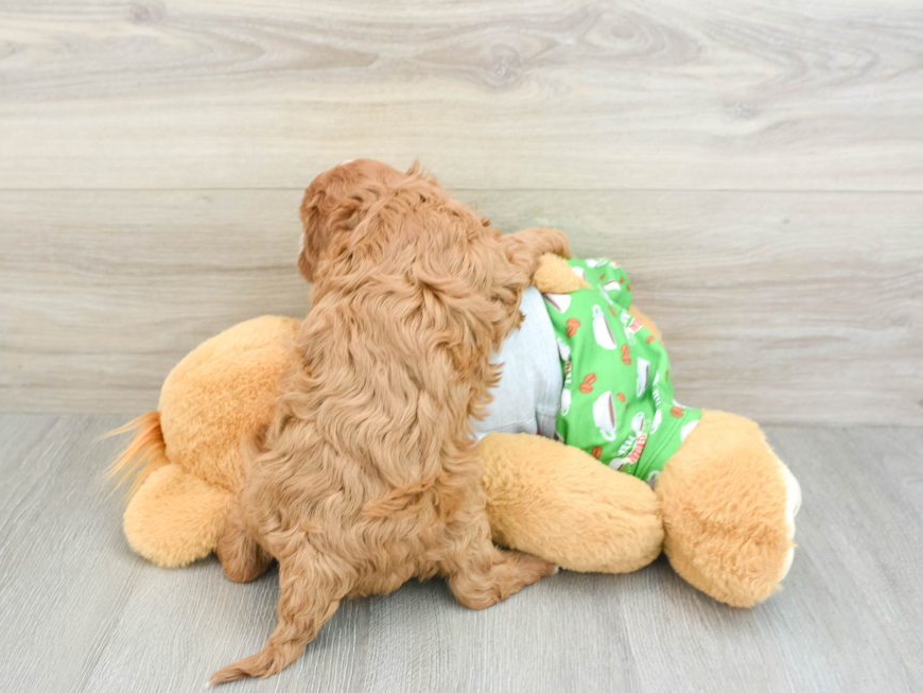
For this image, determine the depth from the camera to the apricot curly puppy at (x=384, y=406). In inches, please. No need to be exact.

23

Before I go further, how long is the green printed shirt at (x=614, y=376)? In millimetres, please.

166

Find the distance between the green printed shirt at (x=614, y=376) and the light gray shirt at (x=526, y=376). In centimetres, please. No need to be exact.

6

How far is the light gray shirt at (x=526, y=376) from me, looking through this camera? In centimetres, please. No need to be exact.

66

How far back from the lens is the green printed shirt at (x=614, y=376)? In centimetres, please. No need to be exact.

66

